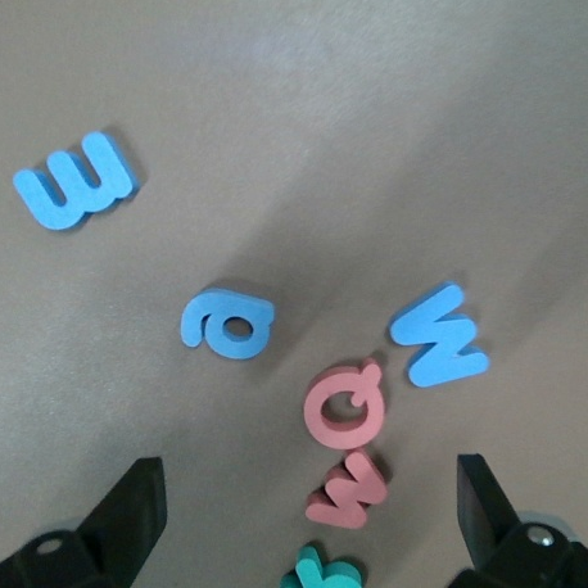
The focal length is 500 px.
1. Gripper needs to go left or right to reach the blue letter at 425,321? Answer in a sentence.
Pretty sure it's right.
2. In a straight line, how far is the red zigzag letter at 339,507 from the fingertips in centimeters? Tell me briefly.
Something like 5.4 cm.
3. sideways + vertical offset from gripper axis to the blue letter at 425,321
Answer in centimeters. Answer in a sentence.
Shift 4.2 cm to the right and 4.1 cm up.
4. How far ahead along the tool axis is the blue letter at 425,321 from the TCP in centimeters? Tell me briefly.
3.3 cm.
